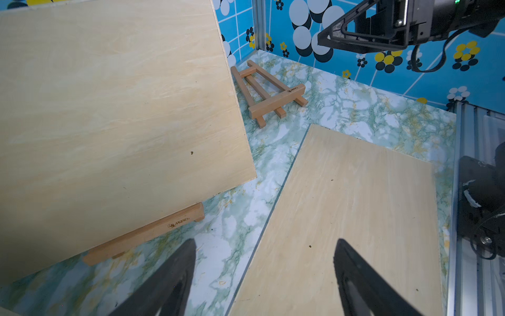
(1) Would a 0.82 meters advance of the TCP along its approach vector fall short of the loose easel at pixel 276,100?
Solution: No
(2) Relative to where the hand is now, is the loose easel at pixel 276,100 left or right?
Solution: right
